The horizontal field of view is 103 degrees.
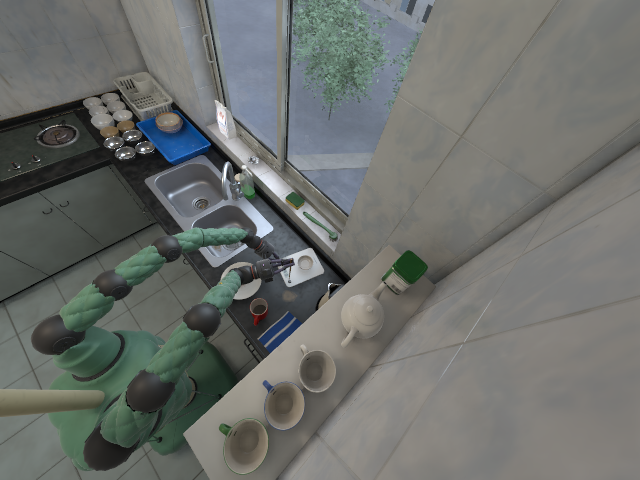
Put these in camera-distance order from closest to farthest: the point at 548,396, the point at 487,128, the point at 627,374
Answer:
the point at 627,374
the point at 548,396
the point at 487,128

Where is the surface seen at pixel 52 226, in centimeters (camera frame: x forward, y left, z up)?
(162.4, 170.5, 8.6)

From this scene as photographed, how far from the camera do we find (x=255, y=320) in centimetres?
112.9

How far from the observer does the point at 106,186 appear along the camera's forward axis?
1.687 m

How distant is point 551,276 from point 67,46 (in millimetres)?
2490

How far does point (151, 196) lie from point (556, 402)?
176.8 centimetres

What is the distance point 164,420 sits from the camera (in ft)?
2.850

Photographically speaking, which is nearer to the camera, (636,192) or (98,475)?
(636,192)

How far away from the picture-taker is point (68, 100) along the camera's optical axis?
5.591 feet

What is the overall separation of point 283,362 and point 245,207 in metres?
1.077

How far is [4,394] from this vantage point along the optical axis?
53.3 cm

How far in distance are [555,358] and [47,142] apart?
2.383m

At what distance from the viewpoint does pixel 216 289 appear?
0.820 m

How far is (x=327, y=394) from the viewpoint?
62.0cm

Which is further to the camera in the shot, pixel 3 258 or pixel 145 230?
pixel 145 230

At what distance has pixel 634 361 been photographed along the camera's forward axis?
140mm

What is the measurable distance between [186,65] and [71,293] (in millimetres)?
1822

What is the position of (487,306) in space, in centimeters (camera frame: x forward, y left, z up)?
(36.5, -24.0, -9.5)

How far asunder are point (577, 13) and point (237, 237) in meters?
1.102

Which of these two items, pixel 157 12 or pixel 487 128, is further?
pixel 157 12

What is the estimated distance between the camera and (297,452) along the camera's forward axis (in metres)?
0.557

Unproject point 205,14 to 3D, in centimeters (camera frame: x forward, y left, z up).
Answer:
(120.2, 54.0, 106.4)

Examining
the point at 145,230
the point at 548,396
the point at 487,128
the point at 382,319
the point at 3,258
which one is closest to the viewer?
the point at 548,396
